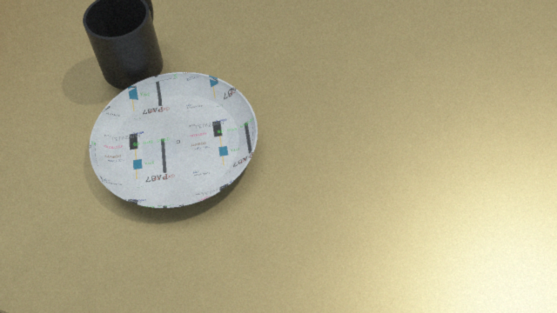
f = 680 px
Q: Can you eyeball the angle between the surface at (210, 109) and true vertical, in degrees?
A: 90
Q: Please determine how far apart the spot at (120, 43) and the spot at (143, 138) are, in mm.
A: 112
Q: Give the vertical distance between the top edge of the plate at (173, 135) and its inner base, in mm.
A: 16
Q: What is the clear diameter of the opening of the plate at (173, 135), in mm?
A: 186
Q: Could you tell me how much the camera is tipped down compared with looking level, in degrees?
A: 55
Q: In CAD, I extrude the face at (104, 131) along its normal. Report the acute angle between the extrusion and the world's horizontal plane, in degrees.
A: 54
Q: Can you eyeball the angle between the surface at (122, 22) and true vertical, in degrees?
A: 0
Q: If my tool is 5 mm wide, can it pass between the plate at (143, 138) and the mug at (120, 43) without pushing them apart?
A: yes
